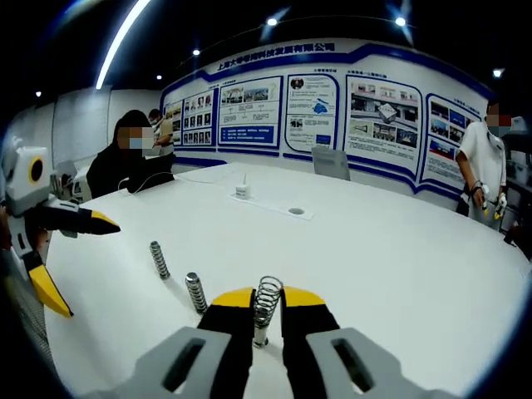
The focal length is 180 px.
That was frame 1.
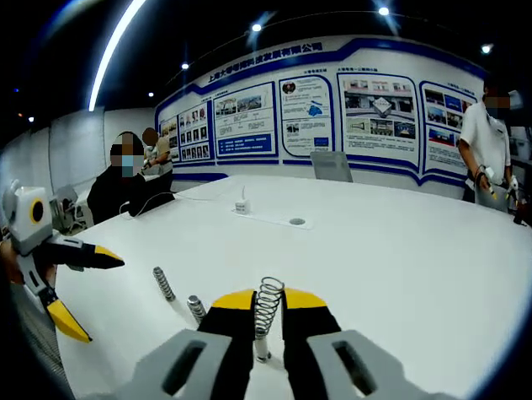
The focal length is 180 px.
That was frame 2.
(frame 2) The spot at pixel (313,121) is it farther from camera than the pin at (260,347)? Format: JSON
{"result": true}

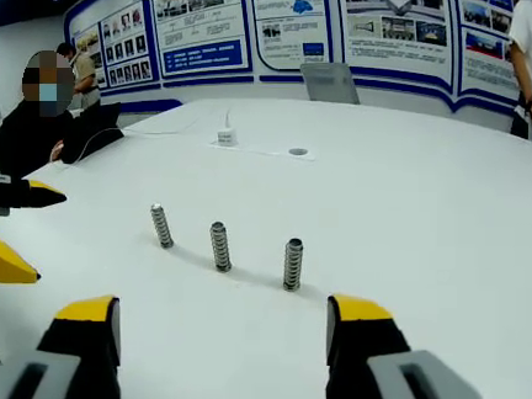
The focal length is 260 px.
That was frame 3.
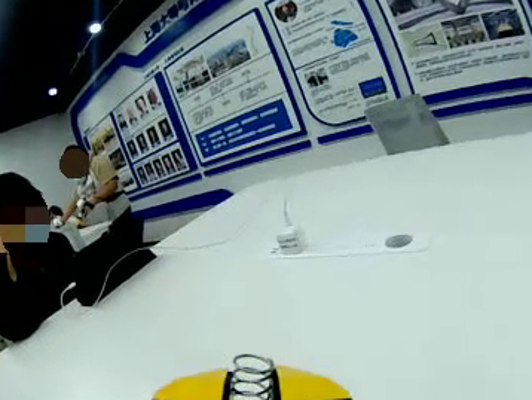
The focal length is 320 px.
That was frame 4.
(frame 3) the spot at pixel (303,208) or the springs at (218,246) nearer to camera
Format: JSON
{"result": "springs at (218,246)"}

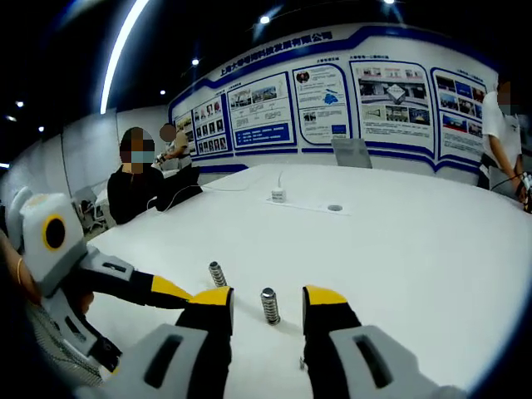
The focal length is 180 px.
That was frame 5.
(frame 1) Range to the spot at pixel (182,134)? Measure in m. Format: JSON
{"result_m": 3.30}

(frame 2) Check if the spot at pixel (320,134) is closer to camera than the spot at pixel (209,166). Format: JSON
{"result": true}

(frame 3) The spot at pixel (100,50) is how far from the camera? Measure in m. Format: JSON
{"result_m": 2.77}

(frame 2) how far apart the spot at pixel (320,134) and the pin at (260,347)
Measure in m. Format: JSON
{"result_m": 2.17}

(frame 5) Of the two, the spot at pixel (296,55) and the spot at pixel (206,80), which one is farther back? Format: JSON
{"result": "spot at pixel (206,80)"}

